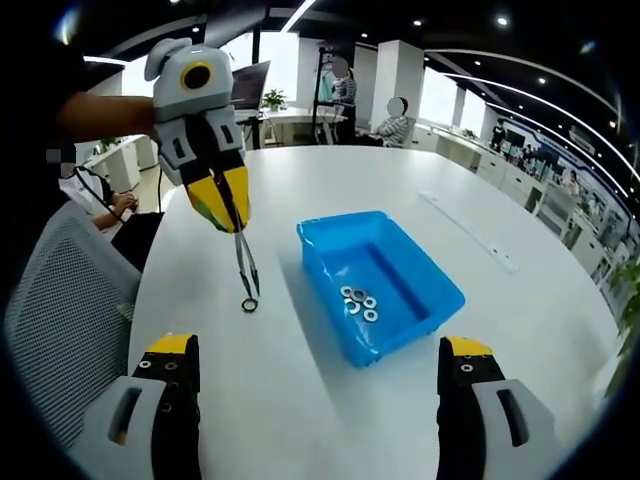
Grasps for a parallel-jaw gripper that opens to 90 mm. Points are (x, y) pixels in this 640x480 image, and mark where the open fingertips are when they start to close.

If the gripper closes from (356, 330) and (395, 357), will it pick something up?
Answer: No

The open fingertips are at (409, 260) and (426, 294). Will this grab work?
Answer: No

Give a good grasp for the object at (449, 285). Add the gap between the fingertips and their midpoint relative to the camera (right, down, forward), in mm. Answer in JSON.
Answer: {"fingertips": [[307, 303], [343, 290]], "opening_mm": 39, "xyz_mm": [5, 51, 201]}

